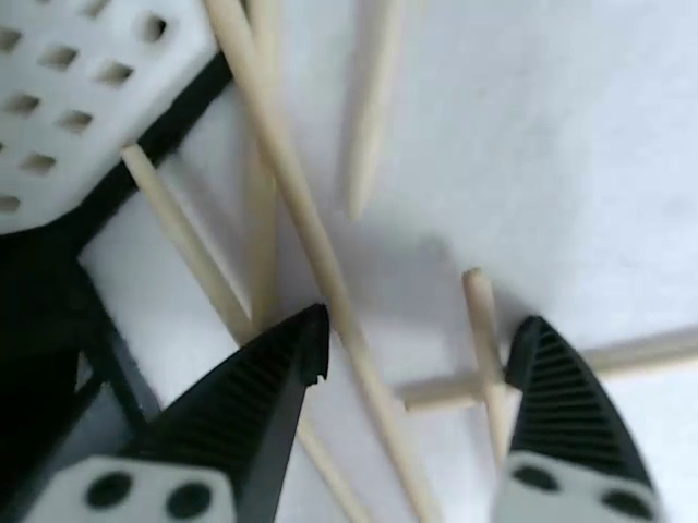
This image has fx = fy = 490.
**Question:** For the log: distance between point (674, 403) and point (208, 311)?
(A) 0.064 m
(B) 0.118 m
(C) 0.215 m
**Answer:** (B) 0.118 m

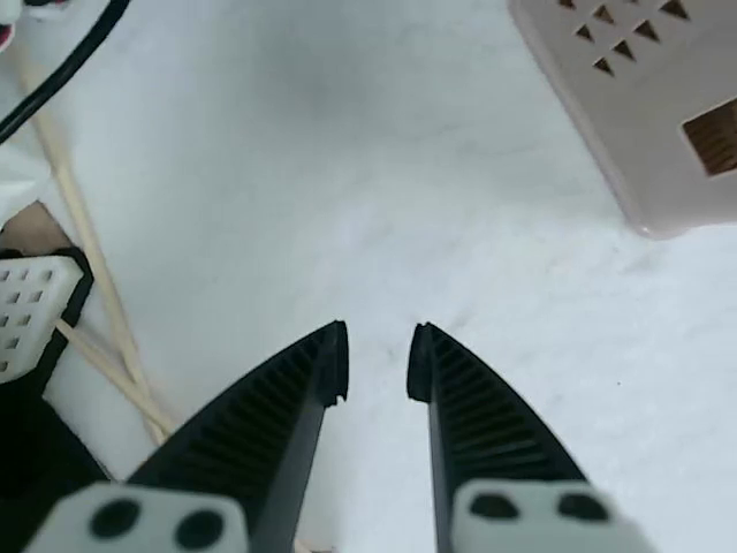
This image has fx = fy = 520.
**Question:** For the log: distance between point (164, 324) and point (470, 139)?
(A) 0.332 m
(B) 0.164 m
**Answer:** (B) 0.164 m

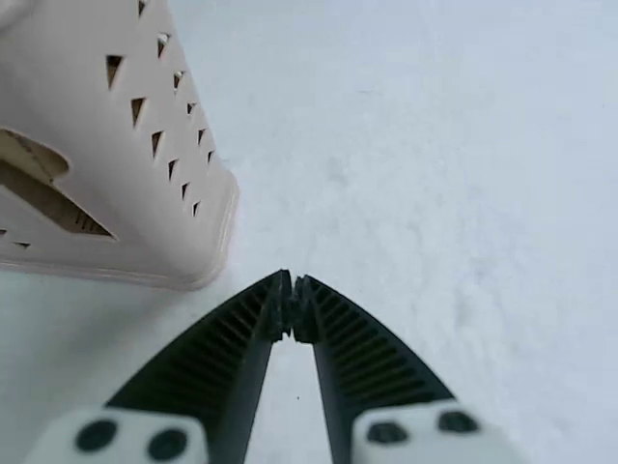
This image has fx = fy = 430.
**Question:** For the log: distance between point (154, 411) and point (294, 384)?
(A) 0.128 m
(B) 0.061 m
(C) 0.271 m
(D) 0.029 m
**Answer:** (A) 0.128 m

